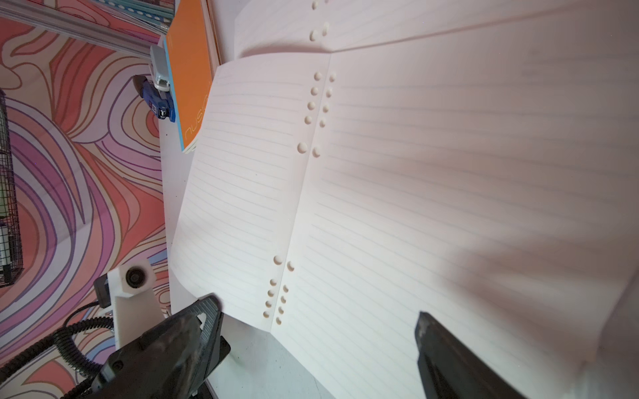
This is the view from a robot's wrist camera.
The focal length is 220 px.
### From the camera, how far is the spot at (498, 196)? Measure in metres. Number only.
0.10

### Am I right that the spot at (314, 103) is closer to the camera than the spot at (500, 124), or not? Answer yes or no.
No.

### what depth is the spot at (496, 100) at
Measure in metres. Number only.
0.09

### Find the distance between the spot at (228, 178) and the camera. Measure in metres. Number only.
0.21

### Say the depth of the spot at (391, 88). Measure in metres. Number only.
0.13

